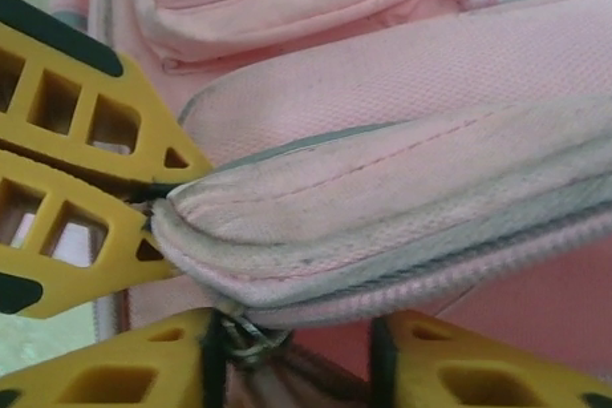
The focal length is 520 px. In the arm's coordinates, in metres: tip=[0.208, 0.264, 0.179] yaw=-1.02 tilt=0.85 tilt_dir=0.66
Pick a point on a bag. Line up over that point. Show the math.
Bag: at (331, 221)
Spot straight below the gripper: (300, 333)
Error right in the picture ~ 0.007 m
Error up in the picture ~ 0.017 m
Picture right, in the arm's axes = (cos(yaw), sin(yaw)) = (cos(-1.02), sin(-1.02)) = (0.523, -0.852)
Picture up, in the arm's axes = (-sin(yaw), cos(yaw)) = (0.852, 0.523)
Move = error right * picture right + error up * picture up = 0.007 * (0.523, -0.852) + 0.017 * (0.852, 0.523) = (0.018, 0.003) m
Target = tip + move = (0.208, 0.264) + (0.018, 0.003) = (0.226, 0.267) m
Distance to move = sqrt(0.018**2 + 0.003**2) = 0.018 m
Lined up before the move (within 0.02 m)? 0.018 < 0.02, so yes
